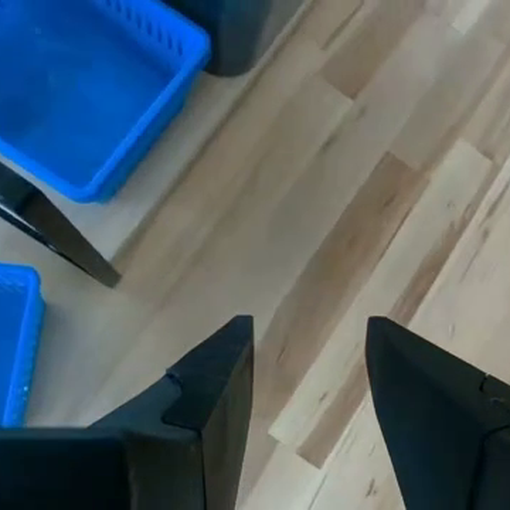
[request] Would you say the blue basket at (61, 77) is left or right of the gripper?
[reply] Left
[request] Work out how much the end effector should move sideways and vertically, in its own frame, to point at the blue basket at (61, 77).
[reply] Left 6.1 in / up 2.6 in
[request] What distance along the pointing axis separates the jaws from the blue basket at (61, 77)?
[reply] 9.0 in
